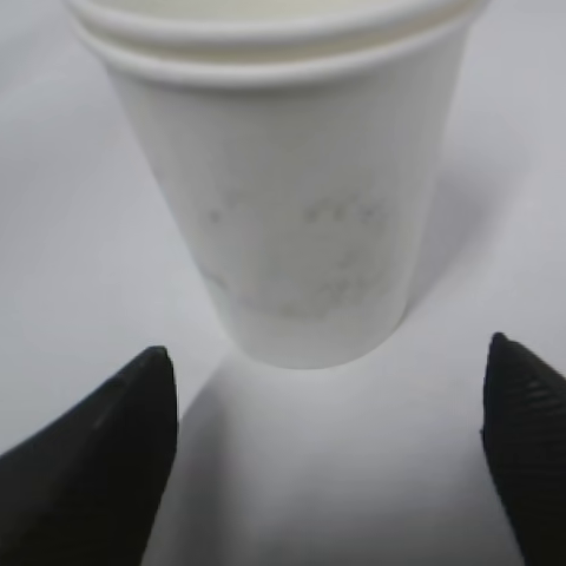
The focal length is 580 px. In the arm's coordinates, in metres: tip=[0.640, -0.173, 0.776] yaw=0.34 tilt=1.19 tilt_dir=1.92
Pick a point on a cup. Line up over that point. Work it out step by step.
Cup: at (294, 201)
Spot straight below the gripper: (331, 420)
Offset right in the picture: about -0.005 m
Offset up in the picture: about 0.009 m
Picture right, in the arm's axes = (cos(yaw), sin(yaw)) = (cos(0.34), sin(0.34)) = (0.943, 0.333)
Picture up, in the arm's axes = (-sin(yaw), cos(yaw)) = (-0.333, 0.943)
Move = offset right * picture right + offset up * picture up = -0.005 * (0.943, 0.333) + 0.009 * (-0.333, 0.943) = (-0.008, 0.007) m
New position = tip + move = (0.640, -0.173) + (-0.008, 0.007) = (0.632, -0.166) m
Distance to move = sqrt((-0.008)^2 + 0.007^2) = 0.011 m
Lined up before moving (within 0.02 m)? 0.011 < 0.02, so yes
